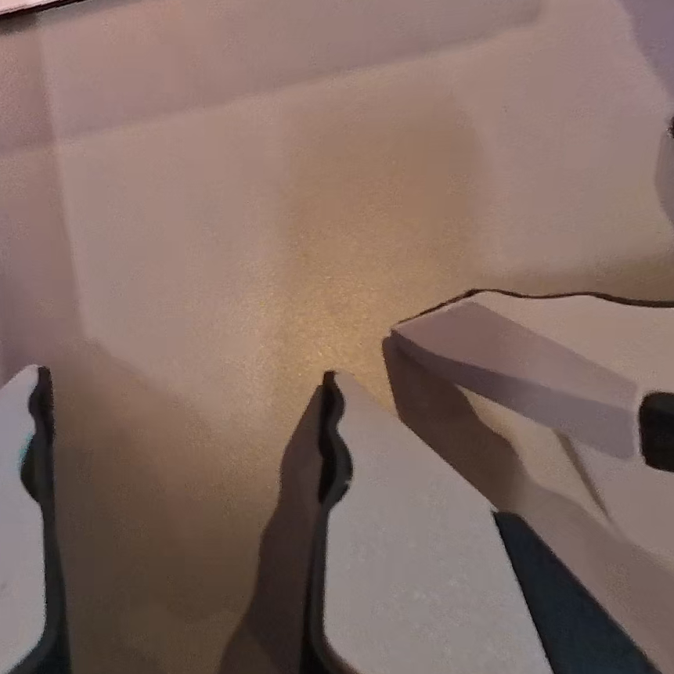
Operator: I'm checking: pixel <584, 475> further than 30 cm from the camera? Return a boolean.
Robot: false
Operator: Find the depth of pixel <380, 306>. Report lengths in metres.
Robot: 0.169 m
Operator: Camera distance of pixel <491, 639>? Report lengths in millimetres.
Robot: 74 mm
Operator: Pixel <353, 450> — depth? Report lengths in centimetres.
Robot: 10.5 cm
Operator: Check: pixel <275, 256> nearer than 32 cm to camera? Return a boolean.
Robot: true
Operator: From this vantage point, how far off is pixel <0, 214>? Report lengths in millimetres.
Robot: 160 mm
